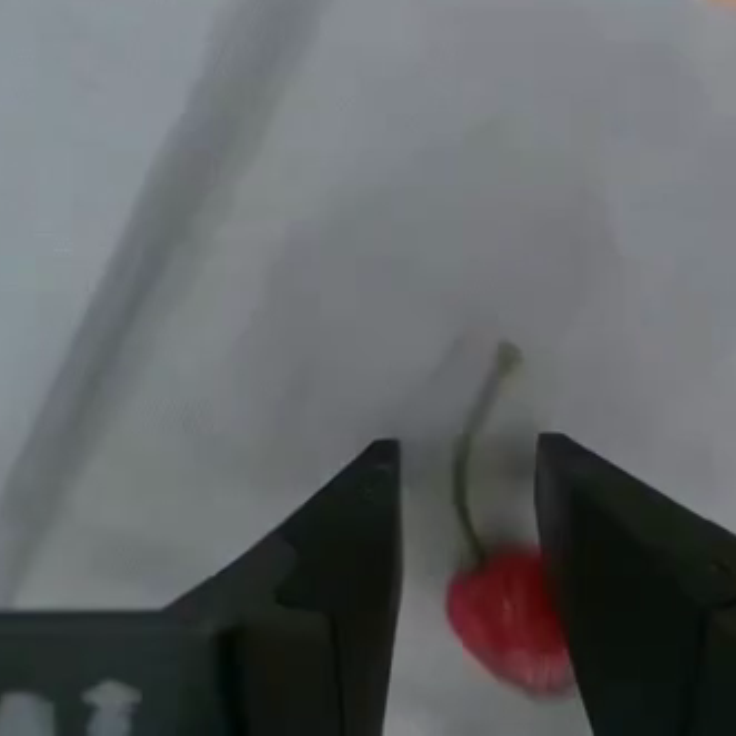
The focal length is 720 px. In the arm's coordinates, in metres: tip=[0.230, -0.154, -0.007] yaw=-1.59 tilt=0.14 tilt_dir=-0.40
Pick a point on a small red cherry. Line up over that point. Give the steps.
Small red cherry: pixel (508, 623)
Going straight down, the gripper lands at: (457, 447)
Offset right in the image ~ 0.007 m
Offset up in the image ~ -0.026 m
Image right, in the arm's axes = (cos(yaw), sin(yaw)) = (cos(-1.59), sin(-1.59)) = (-0.019, -1.000)
Image up, in the arm's axes = (-sin(yaw), cos(yaw)) = (1.000, -0.019)
Move = offset right * image right + offset up * image up = 0.007 * (-0.019, -1.000) + (-0.026) * (1.000, -0.019) = (-0.026, -0.007) m
Goal = tip + move = (0.230, -0.154) + (-0.026, -0.007) = (0.204, -0.161) m
Distance to move = sqrt((-0.026)**2 + (-0.007)**2) = 0.027 m
Lined up to begin with (within 0.02 m)? 0.027 >= 0.02, so no
